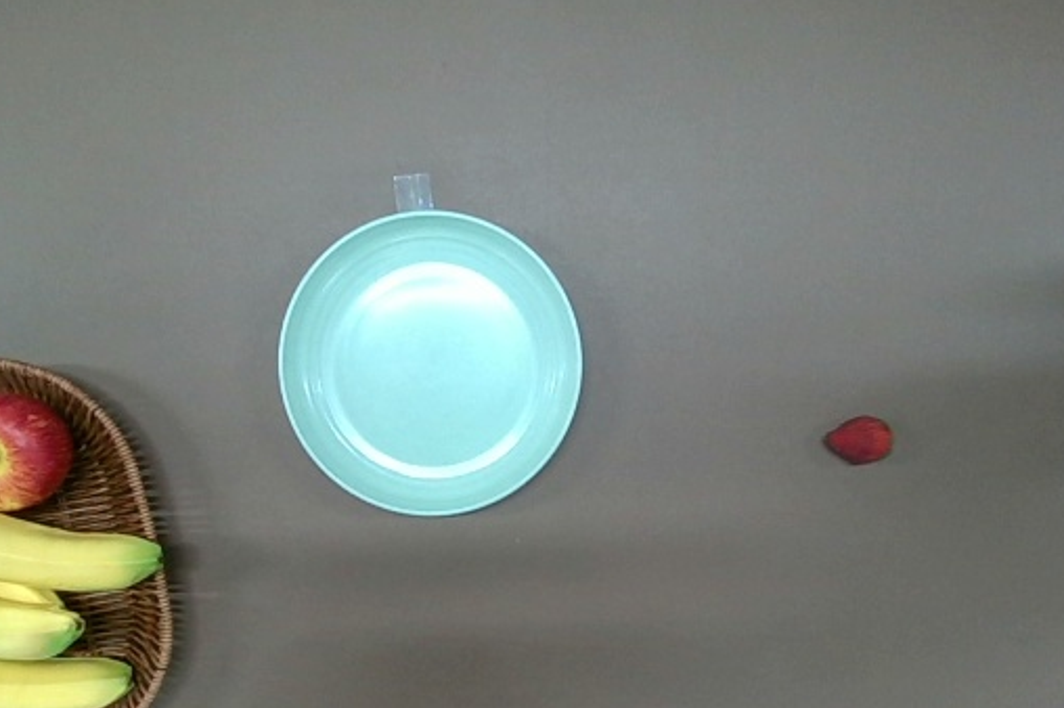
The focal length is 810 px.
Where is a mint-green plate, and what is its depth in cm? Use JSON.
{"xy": [430, 346], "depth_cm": 54.5}
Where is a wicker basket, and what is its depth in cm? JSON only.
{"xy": [105, 493], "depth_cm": 55.8}
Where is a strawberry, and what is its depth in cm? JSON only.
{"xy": [863, 440], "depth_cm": 52.3}
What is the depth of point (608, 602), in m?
0.570
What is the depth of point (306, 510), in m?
0.569
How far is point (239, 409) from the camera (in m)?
0.562
